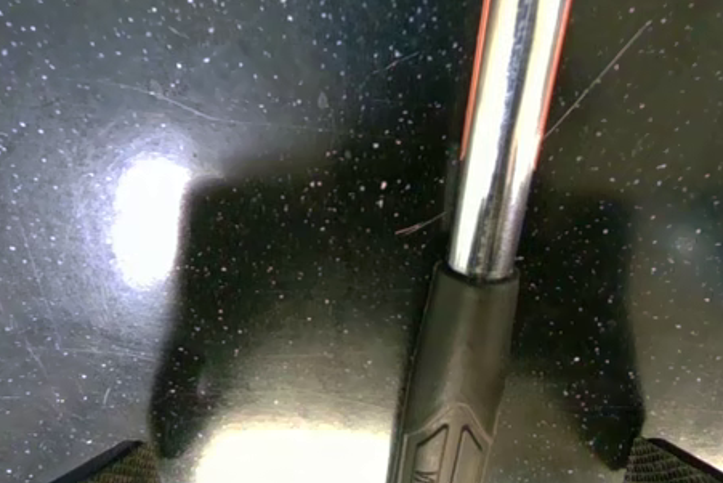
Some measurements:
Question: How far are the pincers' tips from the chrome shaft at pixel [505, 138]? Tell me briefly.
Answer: Straight-line range from the fingertips to the chrome shaft at pixel [505, 138]: 2.4 in.

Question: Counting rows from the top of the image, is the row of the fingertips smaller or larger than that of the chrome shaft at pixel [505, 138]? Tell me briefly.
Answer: The row number is larger for the fingertips.

